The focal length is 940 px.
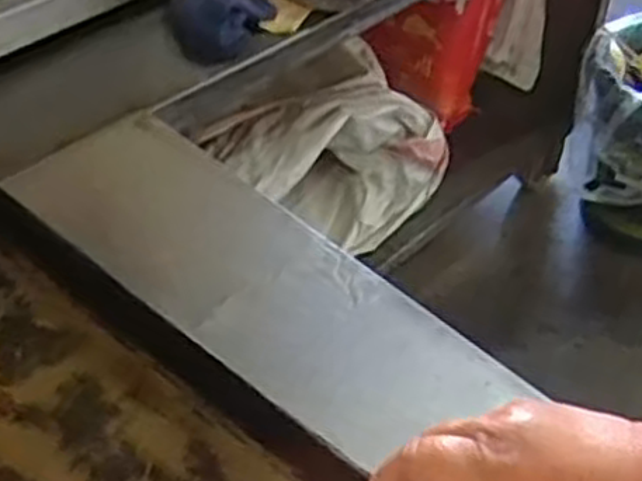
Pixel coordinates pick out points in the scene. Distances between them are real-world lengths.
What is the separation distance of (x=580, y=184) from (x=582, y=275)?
210 mm

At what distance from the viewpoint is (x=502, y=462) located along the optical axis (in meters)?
0.355

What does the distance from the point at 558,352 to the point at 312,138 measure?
0.597m

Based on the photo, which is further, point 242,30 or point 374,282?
point 242,30

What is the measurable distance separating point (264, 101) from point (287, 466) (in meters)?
0.953

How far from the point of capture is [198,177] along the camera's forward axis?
84.7 centimetres

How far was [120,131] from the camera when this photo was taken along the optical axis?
0.882m

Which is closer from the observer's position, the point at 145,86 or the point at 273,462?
the point at 273,462

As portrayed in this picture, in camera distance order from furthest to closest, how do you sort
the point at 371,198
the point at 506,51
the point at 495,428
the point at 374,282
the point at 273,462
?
the point at 506,51 → the point at 371,198 → the point at 374,282 → the point at 273,462 → the point at 495,428

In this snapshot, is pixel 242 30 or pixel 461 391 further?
pixel 242 30

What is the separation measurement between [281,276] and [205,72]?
13.71 inches

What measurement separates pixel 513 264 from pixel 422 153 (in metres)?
0.379

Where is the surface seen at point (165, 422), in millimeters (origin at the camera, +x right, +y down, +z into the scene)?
(-105, 124, 662)

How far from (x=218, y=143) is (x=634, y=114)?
2.286 feet

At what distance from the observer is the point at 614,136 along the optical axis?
5.076ft

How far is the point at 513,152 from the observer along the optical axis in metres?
1.852

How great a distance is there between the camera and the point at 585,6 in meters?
1.720

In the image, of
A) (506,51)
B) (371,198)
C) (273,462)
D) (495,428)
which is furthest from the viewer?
(506,51)

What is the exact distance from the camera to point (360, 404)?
2.248 feet

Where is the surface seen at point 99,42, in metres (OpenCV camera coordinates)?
(-0.241, -0.217, 1.060)

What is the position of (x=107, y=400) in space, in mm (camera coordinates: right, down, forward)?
(-147, 111, 677)

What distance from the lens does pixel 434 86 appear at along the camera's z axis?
5.549ft

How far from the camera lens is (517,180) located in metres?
1.827
